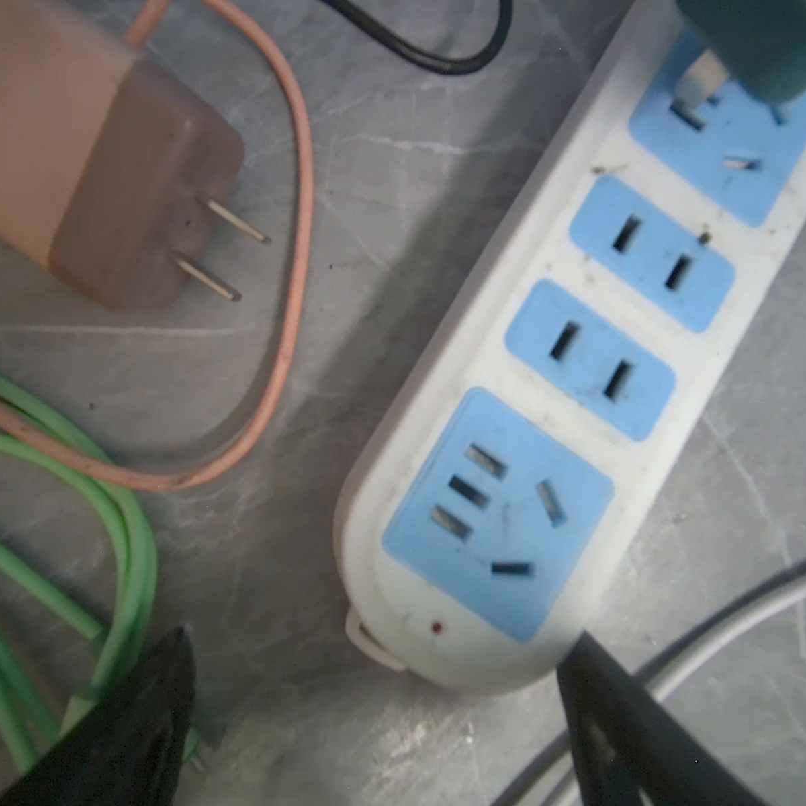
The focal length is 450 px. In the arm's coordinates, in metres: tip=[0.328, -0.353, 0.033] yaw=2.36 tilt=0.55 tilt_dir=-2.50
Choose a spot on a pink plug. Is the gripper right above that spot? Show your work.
Pink plug: at (77, 160)
Where the gripper would land: (381, 650)
Offset right in the picture ~ -0.055 m
Offset up in the picture ~ 0.088 m
Picture right, in the arm's axes = (cos(yaw), sin(yaw)) = (cos(2.36), sin(2.36)) = (-0.710, 0.704)
Picture up, in the arm's axes = (-sin(yaw), cos(yaw)) = (-0.704, -0.710)
Move = offset right * picture right + offset up * picture up = -0.055 * (-0.710, 0.704) + 0.088 * (-0.704, -0.710) = (-0.023, -0.101) m
Target = tip + move = (0.328, -0.353) + (-0.023, -0.101) = (0.305, -0.454) m
Distance to move = sqrt((-0.023)**2 + (-0.101)**2) = 0.104 m
Lined up (within 0.02 m)? 0.104 >= 0.02, so no
